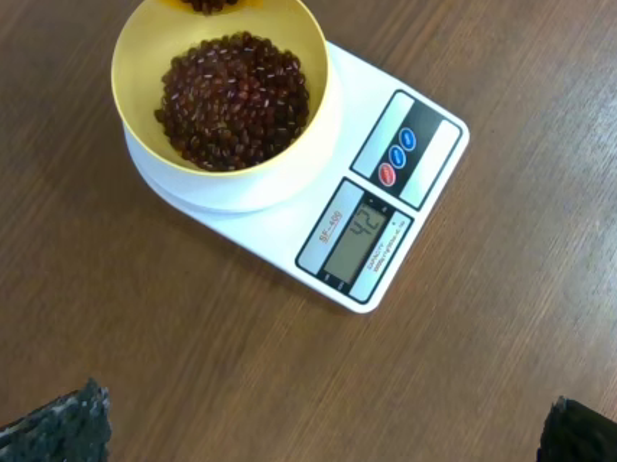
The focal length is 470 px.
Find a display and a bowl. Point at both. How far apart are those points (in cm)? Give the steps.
Display: at (343, 263), depth ~ 31.0 cm
Bowl: at (166, 29), depth ~ 28.0 cm
Difference in the image plane ~ 17.7 cm
Depth difference = 31.0 - 28.0 = 3.0 cm
Straight-line distance = sqrt(difference in the image plane**2 + depth difference**2) = sqrt(17.7**2 + 3.0**2) = 18.0 cm
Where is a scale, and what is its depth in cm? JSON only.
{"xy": [337, 233], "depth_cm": 31.1}
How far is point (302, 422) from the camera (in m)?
0.314
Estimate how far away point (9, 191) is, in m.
0.332
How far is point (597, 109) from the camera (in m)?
0.349
